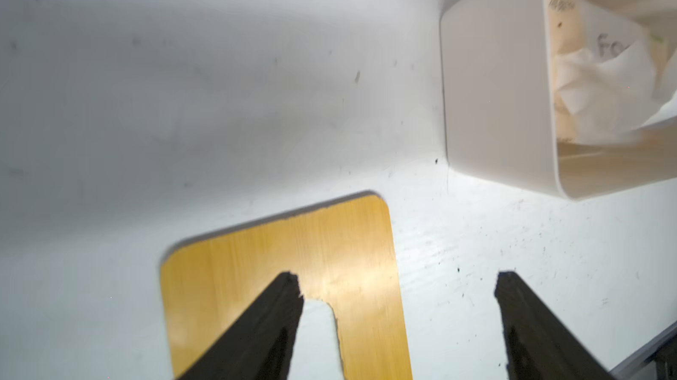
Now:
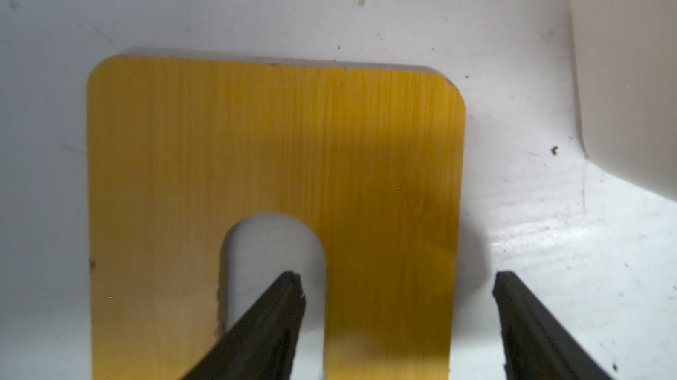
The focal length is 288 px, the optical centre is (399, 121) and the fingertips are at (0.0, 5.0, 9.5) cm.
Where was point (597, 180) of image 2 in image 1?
[453, 176]
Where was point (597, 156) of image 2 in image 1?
[453, 164]
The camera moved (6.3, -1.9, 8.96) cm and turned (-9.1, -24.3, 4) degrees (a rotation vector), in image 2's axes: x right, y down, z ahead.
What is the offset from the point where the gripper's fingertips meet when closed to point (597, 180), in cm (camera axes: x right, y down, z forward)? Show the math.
Same point in image 1: (453, 176)
Lens distortion: small
Corrected for the turn = (453, 176) rotated by (9.1, 24.3, -4) degrees = (601, 126)
Disparity in y = 126 - 180 = -54 px
Pixels from centre = 126 - 121 = 5 px
Depth = (focal length · move down - pixels from centre · move ahead) / disparity = (288 · (-1.9) - 5 · 8.96) / (-54) = (-547.2 - 44.8) / (-54) = -592 / (-54) = 11.0 cm
Right of the camera ≈ 7.6 cm
Down from the camera ≈ 2.1 cm
Offset = (right, down, depth) - fingertips = (7.6, 2.1, 11.0) - (0.0, 5.0, 9.5) = (7.6, -2.9, 1.5) cm
Between the fingers? no
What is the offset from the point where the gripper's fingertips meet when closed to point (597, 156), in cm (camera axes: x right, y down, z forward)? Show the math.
Same point in image 1: (453, 164)
Lens distortion: small, but non-square pixels can throw off triangulation
Depth by eye ≈ 9.5 cm
Right of the camera = (x - centre x) · depth / focal length = (597 - 399) · 9.5 / 288 = 6.5 cm
Down from the camera = (y - centre y) · depth / focal length = (156 - 121) · 9.5 / 288 = 1.2 cm
Offset = (right, down, depth) - fingertips = (6.5, 1.2, 9.5) - (0.0, 5.0, 9.5) = (6.5, -3.8, 0.0) cm
Between the fingers? no
